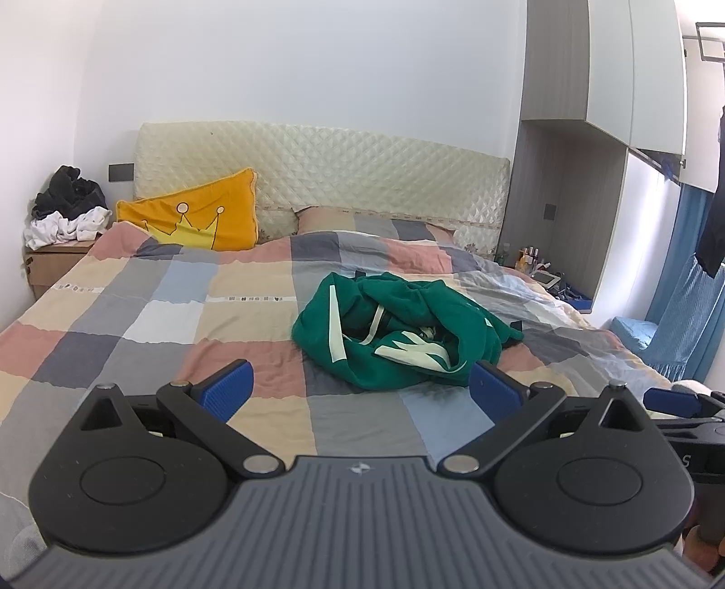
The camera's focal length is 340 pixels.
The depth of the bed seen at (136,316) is 0.69m.
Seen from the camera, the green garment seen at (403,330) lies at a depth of 0.71m.
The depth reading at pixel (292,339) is 0.74m.
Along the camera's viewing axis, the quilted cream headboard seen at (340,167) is 1.44m out.
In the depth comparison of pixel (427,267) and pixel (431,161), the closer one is pixel (427,267).
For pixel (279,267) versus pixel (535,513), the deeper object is pixel (279,267).
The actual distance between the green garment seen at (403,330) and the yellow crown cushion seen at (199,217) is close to 0.96m.
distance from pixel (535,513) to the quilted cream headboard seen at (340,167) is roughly 1.51m
